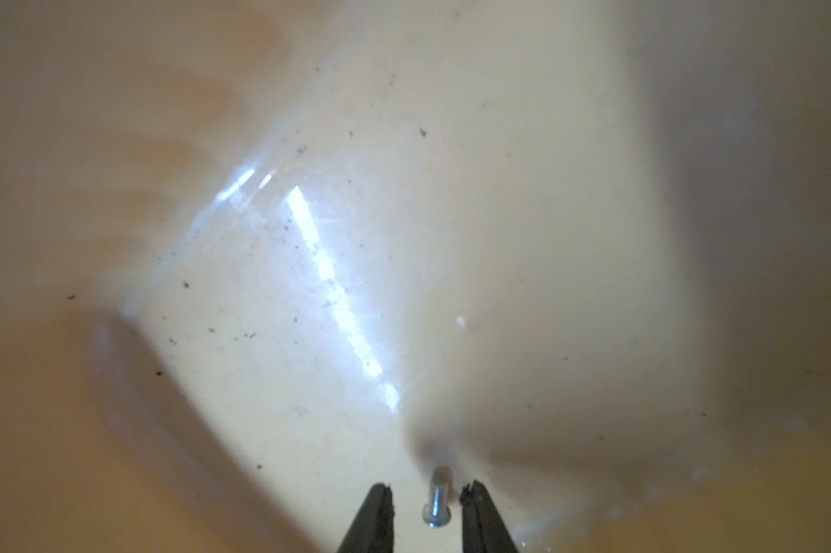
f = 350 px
Robot, how far are your fingertips from the single screw? Answer: Roughly 0.018 m.
